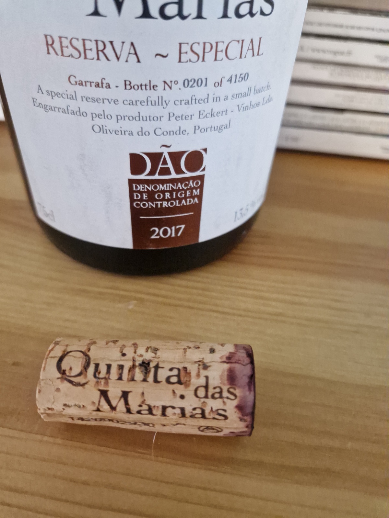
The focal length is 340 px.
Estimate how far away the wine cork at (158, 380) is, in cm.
8.4
